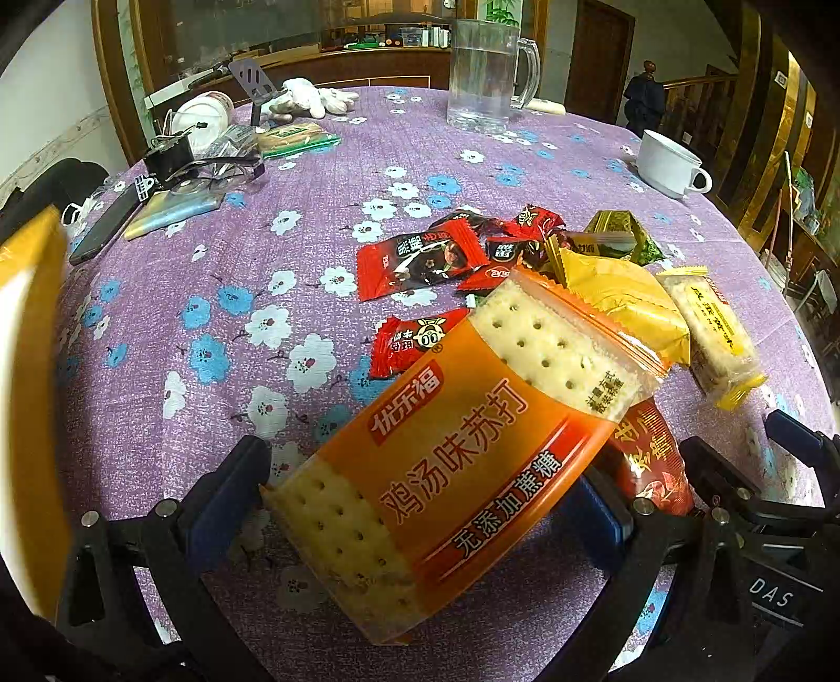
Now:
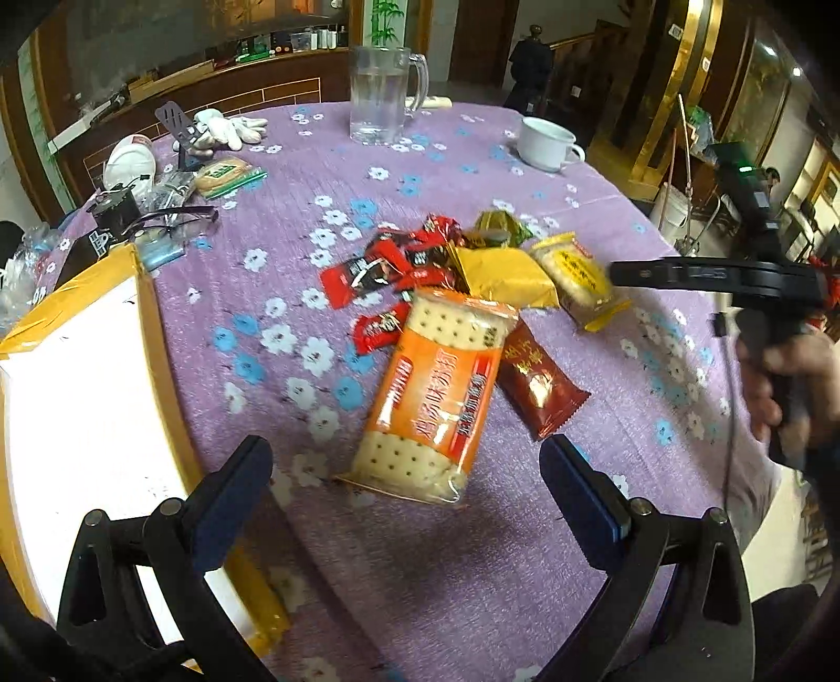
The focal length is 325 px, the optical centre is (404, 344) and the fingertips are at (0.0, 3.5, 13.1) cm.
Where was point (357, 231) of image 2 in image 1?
[426, 209]
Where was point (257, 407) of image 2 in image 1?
[197, 418]
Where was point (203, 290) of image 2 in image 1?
[209, 249]
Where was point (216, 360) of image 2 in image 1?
[174, 338]
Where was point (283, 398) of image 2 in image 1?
[237, 415]
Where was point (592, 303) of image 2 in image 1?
[727, 368]
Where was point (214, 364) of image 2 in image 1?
[170, 342]
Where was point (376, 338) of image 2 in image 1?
[403, 355]
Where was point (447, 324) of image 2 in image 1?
[538, 341]
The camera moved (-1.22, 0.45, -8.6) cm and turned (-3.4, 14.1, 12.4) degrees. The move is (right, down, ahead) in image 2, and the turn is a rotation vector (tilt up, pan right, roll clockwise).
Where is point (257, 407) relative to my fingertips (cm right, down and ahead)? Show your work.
Match in image 1: (197, 418)
Lens distortion: too large to triangulate
Depth ≈ 16.7 cm
Right of the camera ≈ -8.2 cm
Down from the camera ≈ 3.6 cm
From the fingertips = (right, down, depth) − fingertips = (-8.2, 3.6, 16.7) − (0.0, 3.5, 13.1) = (-8.2, 0.1, 3.6) cm
If I closed now, would that point be between the fingertips? no
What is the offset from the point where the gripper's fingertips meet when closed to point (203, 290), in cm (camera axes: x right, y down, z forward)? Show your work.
Match in image 1: (209, 249)
Lens distortion: significant, but it mostly cancels in the depth
Without the rotation = (209, 249) rotated by (3.4, -14.1, -12.4) degrees = (49, 269)
Disparity in x = 49 − 203 = -154 px
Pixels from centre = 49 − 404 = -355 px
Depth = (focal length × move right − pixels from centre × move ahead) ÷ disparity = (325 × (-1.22) − (-355) × (-8.6)) ÷ (-154) = (-396.5 − 3053) ÷ (-154) = -3449.5 ÷ (-154) = 22.4 cm
Right of the camera ≈ -16.2 cm
Down from the camera ≈ -4.3 cm
From the fingertips = (right, down, depth) − fingertips = (-16.2, -4.3, 22.4) − (0.0, 3.5, 13.1) = (-16.2, -7.8, 9.3) cm
If I closed now, would that point be between the fingertips? no
